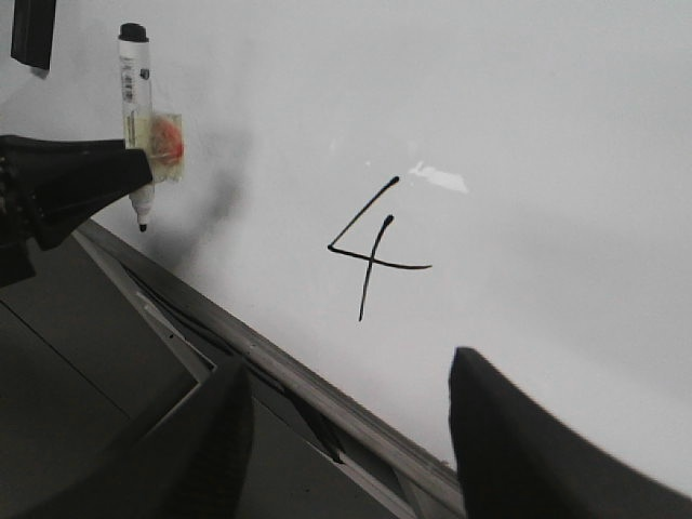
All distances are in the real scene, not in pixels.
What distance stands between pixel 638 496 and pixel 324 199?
0.28m

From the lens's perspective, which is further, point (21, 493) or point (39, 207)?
point (21, 493)

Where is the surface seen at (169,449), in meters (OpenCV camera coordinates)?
(-0.026, 0.029, 0.076)

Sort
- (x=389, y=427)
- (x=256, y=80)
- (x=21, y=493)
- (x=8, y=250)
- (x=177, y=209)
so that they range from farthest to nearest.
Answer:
(x=21, y=493) > (x=177, y=209) > (x=256, y=80) > (x=389, y=427) > (x=8, y=250)

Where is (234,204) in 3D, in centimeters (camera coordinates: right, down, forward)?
(-8.7, -3.3, 39.9)

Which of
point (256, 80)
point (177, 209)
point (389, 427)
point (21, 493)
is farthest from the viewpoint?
point (21, 493)

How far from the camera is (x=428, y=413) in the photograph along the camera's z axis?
0.950 ft

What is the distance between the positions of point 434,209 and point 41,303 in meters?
1.03

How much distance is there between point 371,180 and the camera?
30.9 cm

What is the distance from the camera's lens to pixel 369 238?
312 millimetres

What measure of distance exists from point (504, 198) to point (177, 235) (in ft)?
0.98

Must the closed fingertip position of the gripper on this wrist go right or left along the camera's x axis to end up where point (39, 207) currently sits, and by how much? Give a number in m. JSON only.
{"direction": "left", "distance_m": 0.155}

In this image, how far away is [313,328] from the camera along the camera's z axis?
0.35 meters

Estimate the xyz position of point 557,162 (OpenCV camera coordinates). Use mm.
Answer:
(91, -38, 235)

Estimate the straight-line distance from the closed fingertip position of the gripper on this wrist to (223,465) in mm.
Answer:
35

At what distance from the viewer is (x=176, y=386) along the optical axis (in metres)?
1.39

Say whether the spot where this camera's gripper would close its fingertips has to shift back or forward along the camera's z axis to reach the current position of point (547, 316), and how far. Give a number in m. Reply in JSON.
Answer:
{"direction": "forward", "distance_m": 0.125}

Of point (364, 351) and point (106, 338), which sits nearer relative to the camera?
point (364, 351)

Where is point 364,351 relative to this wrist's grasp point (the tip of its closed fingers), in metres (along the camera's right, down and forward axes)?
(0.008, 0.031, 0.202)

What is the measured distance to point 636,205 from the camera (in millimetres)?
215

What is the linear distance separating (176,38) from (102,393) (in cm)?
105.0

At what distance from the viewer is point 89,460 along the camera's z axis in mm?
1293

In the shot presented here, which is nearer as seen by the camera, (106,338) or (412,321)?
(412,321)

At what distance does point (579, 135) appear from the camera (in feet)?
0.75

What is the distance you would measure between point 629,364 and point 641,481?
0.17 metres

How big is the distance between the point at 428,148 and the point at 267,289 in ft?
0.53

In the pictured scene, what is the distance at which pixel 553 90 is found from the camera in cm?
23.4
